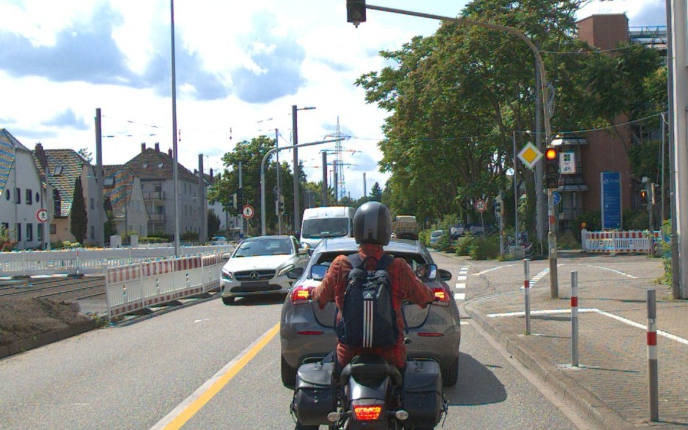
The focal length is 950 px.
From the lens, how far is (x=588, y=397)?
814 cm

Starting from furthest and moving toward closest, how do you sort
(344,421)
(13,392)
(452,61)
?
(452,61), (13,392), (344,421)

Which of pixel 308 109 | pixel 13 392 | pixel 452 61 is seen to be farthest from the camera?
pixel 308 109

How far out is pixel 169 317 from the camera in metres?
19.5

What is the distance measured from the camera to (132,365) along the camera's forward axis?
11.7 metres

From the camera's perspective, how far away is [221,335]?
1460 cm

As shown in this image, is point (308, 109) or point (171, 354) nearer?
point (171, 354)

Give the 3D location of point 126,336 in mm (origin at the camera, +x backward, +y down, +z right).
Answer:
(-15824, 1888, -3519)

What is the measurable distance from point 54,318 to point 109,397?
7742 mm

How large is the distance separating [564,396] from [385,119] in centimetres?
5914

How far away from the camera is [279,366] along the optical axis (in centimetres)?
1106

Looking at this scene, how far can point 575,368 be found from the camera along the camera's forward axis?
9.74m

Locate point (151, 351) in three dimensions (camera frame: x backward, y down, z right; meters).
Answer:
(-13.15, 1.77, -2.60)

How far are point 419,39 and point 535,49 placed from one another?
25899mm

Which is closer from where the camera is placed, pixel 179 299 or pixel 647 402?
pixel 647 402

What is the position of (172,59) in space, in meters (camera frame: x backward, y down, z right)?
(-29.03, -4.41, -5.08)

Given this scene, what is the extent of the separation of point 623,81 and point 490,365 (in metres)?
39.7

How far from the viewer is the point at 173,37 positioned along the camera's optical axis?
29166mm

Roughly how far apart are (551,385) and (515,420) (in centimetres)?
199

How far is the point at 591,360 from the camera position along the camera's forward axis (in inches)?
403

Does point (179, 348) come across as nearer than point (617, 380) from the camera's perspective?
No

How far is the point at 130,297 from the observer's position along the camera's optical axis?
19.9m

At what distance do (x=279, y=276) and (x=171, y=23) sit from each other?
34.3 ft
